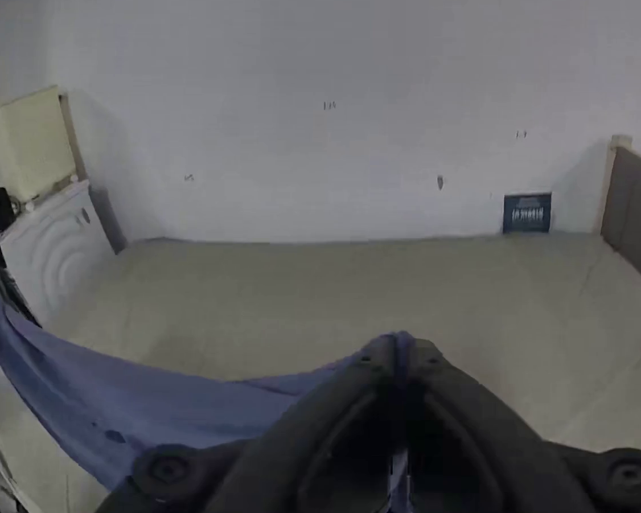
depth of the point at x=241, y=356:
787 mm
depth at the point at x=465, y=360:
625 mm
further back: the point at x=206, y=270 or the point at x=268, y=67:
The point at x=206, y=270
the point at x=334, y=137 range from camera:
998 mm
